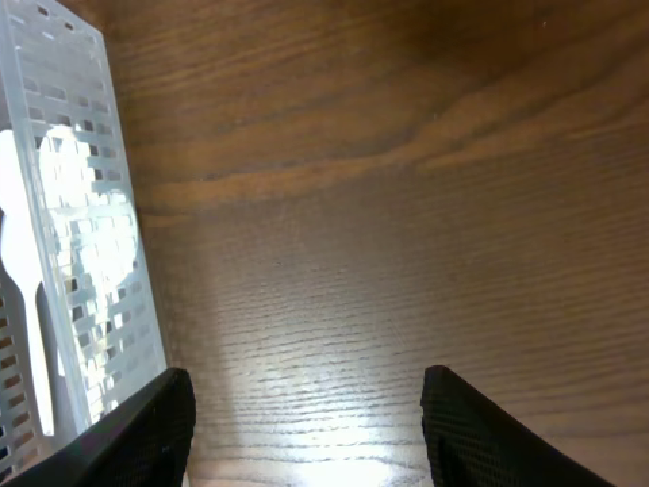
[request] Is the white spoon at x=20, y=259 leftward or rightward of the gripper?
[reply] From what I can see, left.
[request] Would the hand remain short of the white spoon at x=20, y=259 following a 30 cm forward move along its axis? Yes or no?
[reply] no
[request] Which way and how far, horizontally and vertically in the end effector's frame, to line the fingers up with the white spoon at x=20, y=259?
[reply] Move the gripper 18.8 cm to the left and 6.1 cm down.
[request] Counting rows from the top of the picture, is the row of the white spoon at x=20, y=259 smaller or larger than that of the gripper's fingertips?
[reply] The row number is smaller for the white spoon at x=20, y=259.
